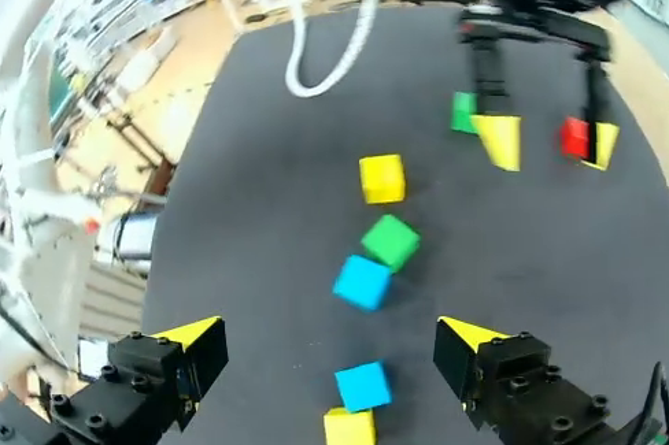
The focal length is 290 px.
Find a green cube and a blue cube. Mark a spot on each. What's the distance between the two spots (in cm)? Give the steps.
Green cube: at (391, 243), depth ≈ 20.9 cm
Blue cube: at (363, 386), depth ≈ 16.6 cm
Offset across the image ≈ 9.5 cm
Depth offset = 20.9 - 16.6 = 4.3 cm
Total distance = √(offset across the image² + depth offset²) = √(9.5² + 4.3²) = 10.4 cm
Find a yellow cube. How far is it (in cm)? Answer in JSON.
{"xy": [348, 429], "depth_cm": 15.4}
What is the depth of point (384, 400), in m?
0.16
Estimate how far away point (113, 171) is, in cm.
159.0
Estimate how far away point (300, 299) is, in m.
0.23
